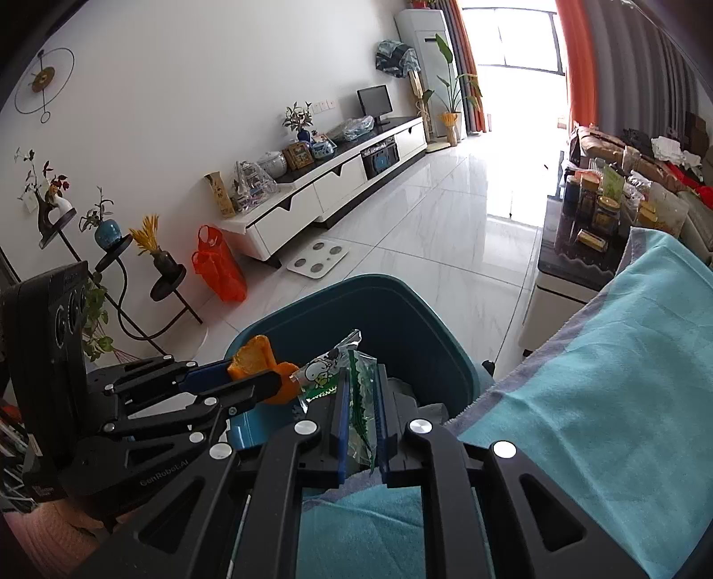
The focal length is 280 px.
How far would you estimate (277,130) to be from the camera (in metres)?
1.500

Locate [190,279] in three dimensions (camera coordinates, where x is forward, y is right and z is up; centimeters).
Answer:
(141.1, -100.5, 17.4)

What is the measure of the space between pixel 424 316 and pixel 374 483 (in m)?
0.151

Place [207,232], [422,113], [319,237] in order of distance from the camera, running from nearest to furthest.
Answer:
[207,232], [319,237], [422,113]

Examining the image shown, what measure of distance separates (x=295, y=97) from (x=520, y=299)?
74.50 inches

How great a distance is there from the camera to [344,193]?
1.693m

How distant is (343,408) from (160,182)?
1.626 m

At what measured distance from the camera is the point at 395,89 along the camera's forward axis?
2128mm

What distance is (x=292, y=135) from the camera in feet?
5.231

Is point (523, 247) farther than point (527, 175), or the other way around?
point (527, 175)

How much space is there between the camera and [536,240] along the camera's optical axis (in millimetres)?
1215

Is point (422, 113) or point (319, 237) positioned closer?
point (319, 237)

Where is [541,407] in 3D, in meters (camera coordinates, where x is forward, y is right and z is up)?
(0.101, 0.085, -0.046)

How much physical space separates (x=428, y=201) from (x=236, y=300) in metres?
1.339

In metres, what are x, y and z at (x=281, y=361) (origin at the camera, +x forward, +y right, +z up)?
(0.278, -0.081, -0.056)

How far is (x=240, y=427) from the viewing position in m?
0.191

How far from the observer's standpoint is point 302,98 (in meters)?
1.516

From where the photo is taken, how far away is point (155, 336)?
1.272 m

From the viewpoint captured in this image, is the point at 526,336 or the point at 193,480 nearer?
the point at 193,480

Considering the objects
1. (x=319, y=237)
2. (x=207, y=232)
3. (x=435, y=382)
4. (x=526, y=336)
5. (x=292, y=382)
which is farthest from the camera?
(x=319, y=237)

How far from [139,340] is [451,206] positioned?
2085 mm

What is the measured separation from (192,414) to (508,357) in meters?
0.956

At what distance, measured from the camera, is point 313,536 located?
8.9 cm
